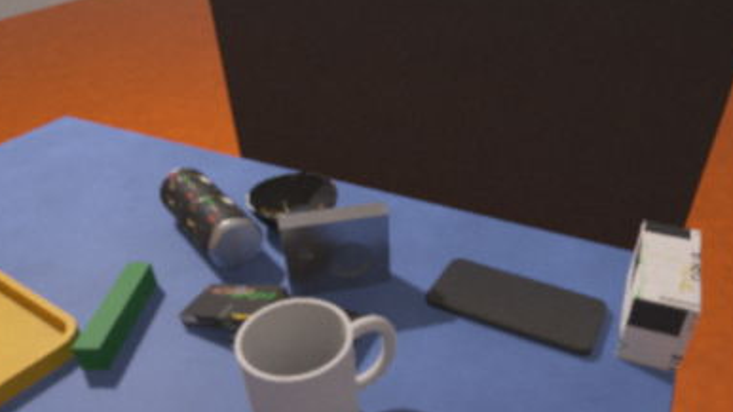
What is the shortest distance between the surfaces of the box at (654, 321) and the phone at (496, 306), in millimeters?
13 mm.

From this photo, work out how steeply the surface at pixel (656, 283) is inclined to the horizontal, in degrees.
0°.

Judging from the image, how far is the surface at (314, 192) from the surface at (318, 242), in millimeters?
159 mm.

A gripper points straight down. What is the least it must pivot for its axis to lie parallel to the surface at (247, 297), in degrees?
75°.

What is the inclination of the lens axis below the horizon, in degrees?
32°.

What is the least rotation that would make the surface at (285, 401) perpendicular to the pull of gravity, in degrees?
90°.

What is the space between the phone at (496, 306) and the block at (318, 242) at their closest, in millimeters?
39 mm.

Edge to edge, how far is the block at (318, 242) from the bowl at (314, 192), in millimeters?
58 mm.

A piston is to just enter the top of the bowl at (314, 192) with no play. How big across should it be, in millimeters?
90 mm.

